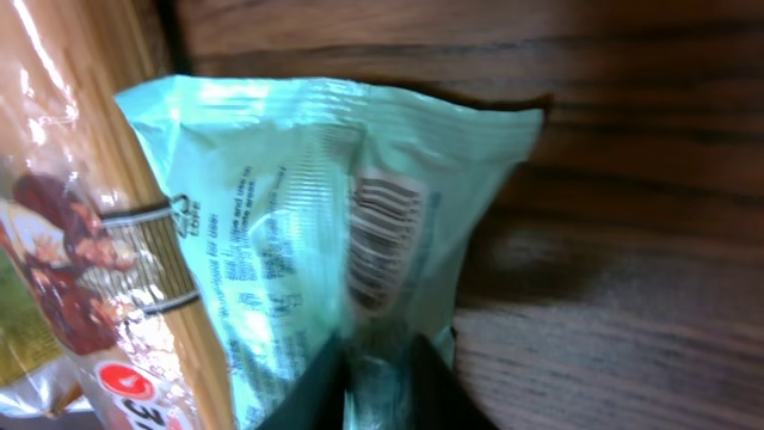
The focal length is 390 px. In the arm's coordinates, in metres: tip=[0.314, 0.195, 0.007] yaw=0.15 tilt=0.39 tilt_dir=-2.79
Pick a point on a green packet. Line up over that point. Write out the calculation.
Green packet: pixel (330, 177)
Where the gripper would land: (377, 355)
Gap right in the image ≈ -0.011 m
Gap up in the image ≈ 0.045 m
Image right, in the arm's axes = (cos(yaw), sin(yaw)) = (cos(0.15), sin(0.15)) = (0.989, 0.149)
Image up, in the arm's axes = (-sin(yaw), cos(yaw)) = (-0.149, 0.989)
Move = gap right × image right + gap up × image up = -0.011 × (0.989, 0.149) + 0.045 × (-0.149, 0.989) = (-0.018, 0.043) m
New position = tip + move = (0.314, 0.195) + (-0.018, 0.043) = (0.296, 0.238) m
Length of the move = √((-0.018)² + 0.043²) = 0.047 m
Lined up already (within 0.02 m)? 0.047 ≥ 0.02, so no
